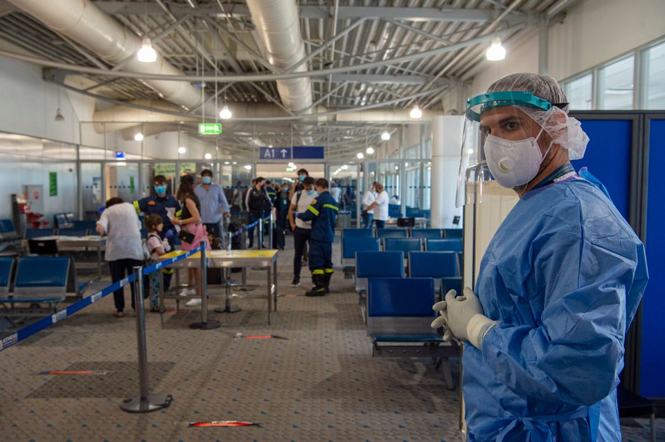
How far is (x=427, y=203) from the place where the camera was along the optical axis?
16.9 meters

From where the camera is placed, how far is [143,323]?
12.4 feet

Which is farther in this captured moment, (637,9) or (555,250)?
(637,9)

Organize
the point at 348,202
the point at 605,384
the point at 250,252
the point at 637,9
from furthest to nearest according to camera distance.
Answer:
the point at 348,202 → the point at 637,9 → the point at 250,252 → the point at 605,384

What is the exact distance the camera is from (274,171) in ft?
68.7

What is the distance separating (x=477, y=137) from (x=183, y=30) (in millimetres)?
9291

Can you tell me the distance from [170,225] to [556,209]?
7127mm

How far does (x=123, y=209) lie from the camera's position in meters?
6.40

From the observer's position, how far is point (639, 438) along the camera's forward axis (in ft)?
11.2

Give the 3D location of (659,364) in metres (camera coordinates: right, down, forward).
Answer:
(2.31, 1.02, 3.62)

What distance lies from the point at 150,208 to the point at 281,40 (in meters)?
3.23

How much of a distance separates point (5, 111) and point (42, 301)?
8.63 metres

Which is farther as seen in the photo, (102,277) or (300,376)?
(102,277)

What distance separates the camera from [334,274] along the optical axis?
9938mm

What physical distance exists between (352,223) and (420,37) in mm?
7040

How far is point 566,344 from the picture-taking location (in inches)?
42.1

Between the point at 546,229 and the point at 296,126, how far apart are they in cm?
1640

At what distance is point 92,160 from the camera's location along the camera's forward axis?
16297 mm

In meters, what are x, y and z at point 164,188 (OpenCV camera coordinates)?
(-2.49, -0.48, 7.61)

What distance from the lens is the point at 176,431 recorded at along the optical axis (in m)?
3.48

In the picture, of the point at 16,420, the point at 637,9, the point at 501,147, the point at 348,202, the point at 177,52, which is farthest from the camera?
the point at 348,202

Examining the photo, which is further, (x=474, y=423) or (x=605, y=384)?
(x=474, y=423)

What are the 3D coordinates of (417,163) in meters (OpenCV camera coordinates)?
(2.75, -1.86, 16.62)
